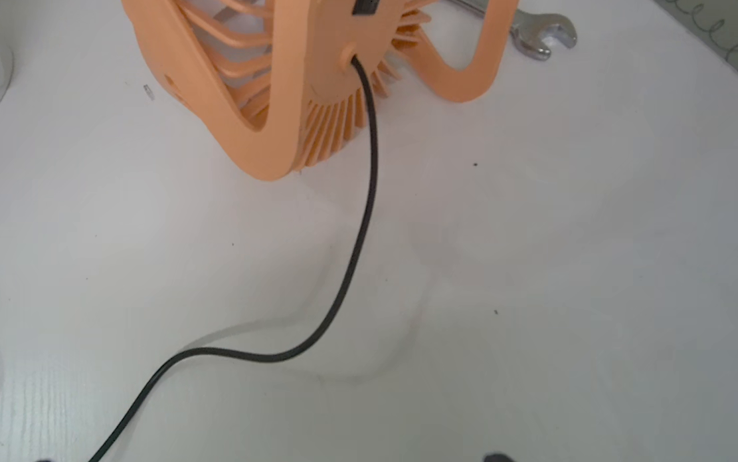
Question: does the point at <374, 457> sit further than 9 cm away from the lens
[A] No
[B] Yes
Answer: B

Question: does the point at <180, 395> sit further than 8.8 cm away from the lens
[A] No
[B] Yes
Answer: B

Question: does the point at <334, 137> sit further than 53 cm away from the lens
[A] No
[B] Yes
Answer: A

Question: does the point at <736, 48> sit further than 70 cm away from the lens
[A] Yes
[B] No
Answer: B

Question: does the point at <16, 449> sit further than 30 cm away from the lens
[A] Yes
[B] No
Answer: B

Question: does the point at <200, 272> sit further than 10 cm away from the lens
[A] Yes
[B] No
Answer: A

